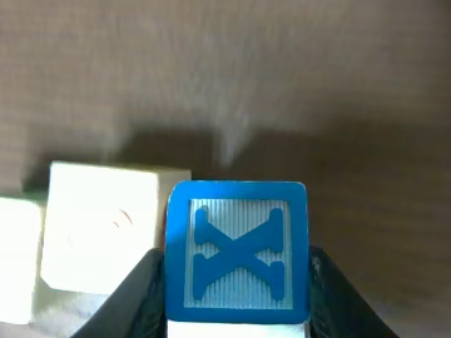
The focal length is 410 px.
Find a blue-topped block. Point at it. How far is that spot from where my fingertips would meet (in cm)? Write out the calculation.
Where the fingertips would meet: at (228, 283), depth ~ 9.5 cm
Blue-topped block: at (237, 222), depth ~ 8.7 cm
Forward = object depth - fingertip depth = 8.7 - 9.5 = -0.8 cm
Right of the fingertips ~ 0.2 cm
Down from the fingertips ~ -1.6 cm
Distance = sqrt(forward**2 + right**2 + down**2) = sqrt((-0.8)**2 + 0.2**2 + (-1.6)**2) = 1.8 cm
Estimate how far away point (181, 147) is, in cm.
12.8
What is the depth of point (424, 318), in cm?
11.0
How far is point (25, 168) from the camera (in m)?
0.140
